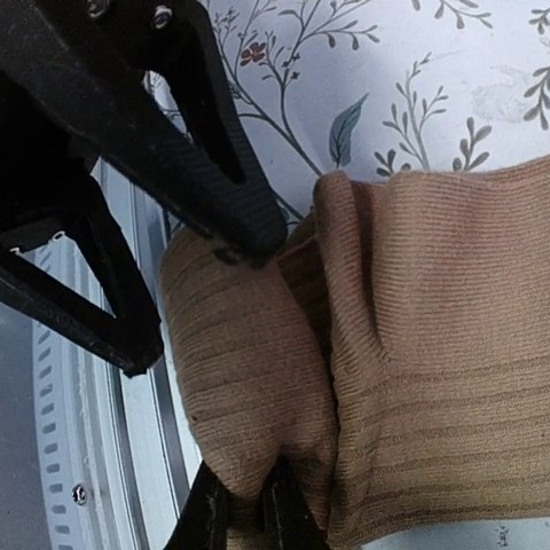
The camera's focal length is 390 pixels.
Operator: Could you tell me how far to the left or right the brown knit at pixel (449, 291) is from the fingers? Round it. Say it as you would aloud.
Robot: Right: five centimetres
Operator: distance camera the brown knit at pixel (449, 291)
Round it. Say it as you would aloud.
Robot: Eight centimetres
Operator: Up or down in the image to point at the brown knit at pixel (449, 291)?
Robot: Up
